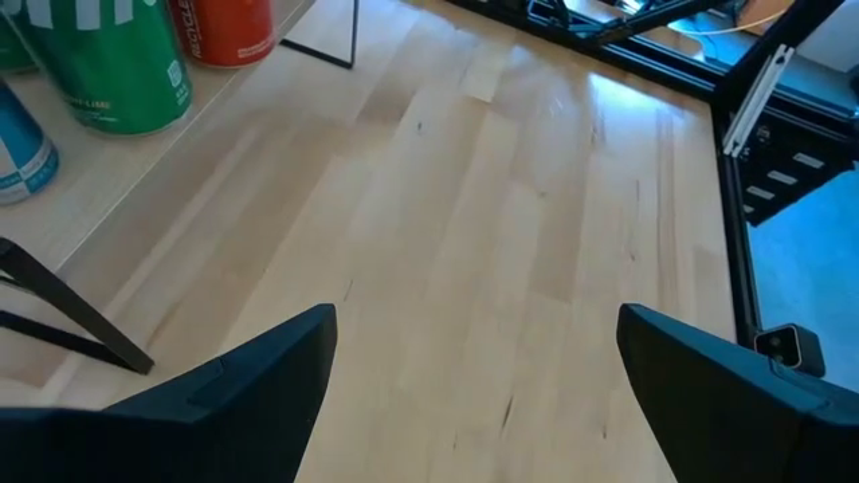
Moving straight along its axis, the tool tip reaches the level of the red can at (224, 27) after 8 in.
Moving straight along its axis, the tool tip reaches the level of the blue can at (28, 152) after 5 in.
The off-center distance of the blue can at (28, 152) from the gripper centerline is 8 in left.
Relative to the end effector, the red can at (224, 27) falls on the left.
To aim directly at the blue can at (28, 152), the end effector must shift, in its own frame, up.
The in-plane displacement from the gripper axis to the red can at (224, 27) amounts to 5 in left and 4 in up.
